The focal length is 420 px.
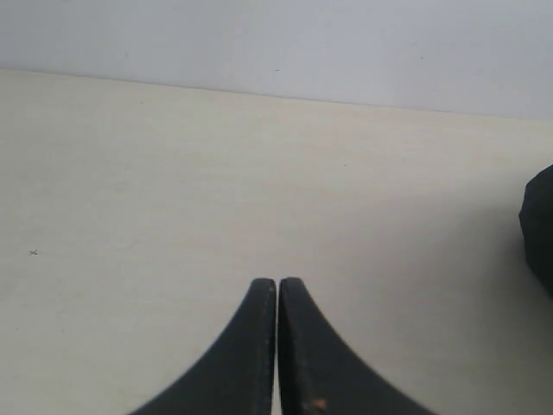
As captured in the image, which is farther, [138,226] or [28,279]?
[138,226]

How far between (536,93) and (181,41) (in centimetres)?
53.2

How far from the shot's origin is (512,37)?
22.67 inches

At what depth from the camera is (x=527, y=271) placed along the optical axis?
1.356 ft

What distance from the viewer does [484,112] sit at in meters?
0.65

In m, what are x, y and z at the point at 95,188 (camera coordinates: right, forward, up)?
(-0.211, 0.502, 0.003)

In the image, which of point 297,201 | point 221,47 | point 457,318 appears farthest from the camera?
point 221,47

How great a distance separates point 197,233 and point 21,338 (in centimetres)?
17.6

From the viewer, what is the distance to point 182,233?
1.469 feet

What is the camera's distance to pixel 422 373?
333 millimetres

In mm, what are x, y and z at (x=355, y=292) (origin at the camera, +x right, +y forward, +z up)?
(73, 391, -93)

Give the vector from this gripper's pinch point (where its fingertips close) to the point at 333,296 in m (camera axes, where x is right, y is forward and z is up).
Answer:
(0.052, 0.266, -0.062)

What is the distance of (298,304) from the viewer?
9.9cm

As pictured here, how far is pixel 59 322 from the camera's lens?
1.194 ft

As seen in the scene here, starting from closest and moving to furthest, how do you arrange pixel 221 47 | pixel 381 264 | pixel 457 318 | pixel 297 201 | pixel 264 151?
pixel 457 318 < pixel 381 264 < pixel 297 201 < pixel 264 151 < pixel 221 47

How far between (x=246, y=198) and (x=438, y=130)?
1.019ft

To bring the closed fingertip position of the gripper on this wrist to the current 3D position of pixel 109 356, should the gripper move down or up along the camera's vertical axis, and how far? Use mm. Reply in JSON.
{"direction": "down", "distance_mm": 98}

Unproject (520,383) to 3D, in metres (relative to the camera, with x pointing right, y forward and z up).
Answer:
(0.188, 0.328, -0.147)

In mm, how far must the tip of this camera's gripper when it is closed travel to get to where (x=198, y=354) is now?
252

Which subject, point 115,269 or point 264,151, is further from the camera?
point 264,151

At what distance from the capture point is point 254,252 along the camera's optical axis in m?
0.43

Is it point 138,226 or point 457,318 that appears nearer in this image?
point 457,318

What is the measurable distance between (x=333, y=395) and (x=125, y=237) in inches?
16.13

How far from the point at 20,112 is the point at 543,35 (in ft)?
2.42

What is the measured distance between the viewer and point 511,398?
0.32 metres

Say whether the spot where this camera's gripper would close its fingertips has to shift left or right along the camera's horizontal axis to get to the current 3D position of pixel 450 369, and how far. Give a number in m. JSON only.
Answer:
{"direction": "right", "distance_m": 0.135}

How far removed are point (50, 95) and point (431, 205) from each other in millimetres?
589
